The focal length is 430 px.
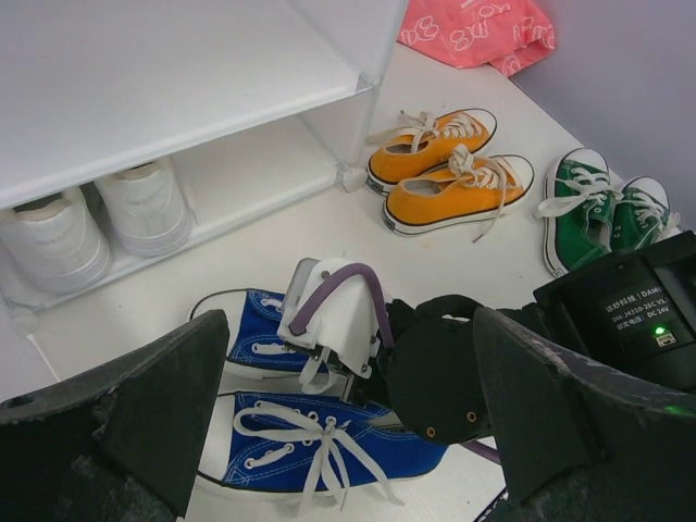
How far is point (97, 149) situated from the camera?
1.124 feet

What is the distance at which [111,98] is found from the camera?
1.225 ft

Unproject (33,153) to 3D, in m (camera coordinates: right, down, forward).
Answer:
(-0.252, -0.083, 0.329)

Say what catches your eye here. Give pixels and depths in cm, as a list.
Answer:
- pink patterned bag (479, 26): 74.6 cm

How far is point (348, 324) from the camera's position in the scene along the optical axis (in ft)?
0.826

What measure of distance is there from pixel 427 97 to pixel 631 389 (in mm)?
712

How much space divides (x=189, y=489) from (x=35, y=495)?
0.059 meters

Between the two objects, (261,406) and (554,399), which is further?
(261,406)

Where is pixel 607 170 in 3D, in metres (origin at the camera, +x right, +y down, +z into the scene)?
(0.392, -0.139, 0.652)

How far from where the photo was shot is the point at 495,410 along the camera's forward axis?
0.402 ft

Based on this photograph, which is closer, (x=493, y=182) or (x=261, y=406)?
(x=261, y=406)

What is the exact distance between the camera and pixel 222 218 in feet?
1.667

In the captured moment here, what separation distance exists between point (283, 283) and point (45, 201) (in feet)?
0.774

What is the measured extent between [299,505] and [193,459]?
0.307 metres

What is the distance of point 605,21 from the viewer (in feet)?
2.276

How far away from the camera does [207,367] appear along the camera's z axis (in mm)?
131

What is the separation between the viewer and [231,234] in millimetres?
506
